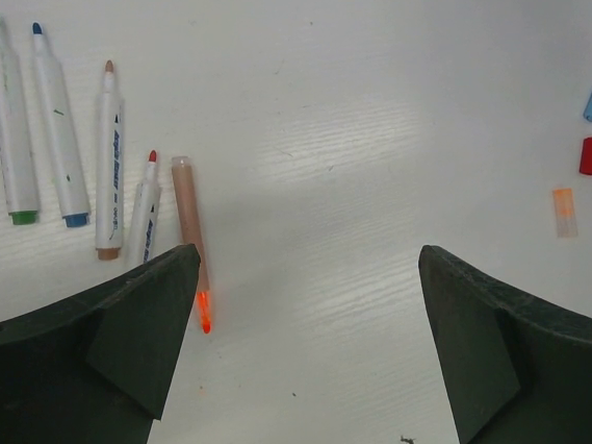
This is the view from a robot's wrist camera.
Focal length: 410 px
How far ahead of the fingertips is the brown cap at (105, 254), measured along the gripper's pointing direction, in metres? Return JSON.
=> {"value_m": 0.042}
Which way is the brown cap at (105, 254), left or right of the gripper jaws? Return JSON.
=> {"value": "left"}
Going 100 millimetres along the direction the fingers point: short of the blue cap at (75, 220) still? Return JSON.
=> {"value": false}
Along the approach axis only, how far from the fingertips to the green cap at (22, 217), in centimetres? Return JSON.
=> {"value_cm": 5.0}
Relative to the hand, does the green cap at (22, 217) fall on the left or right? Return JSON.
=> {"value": "left"}
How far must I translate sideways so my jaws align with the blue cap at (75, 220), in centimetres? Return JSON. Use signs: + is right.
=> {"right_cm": -13.1}
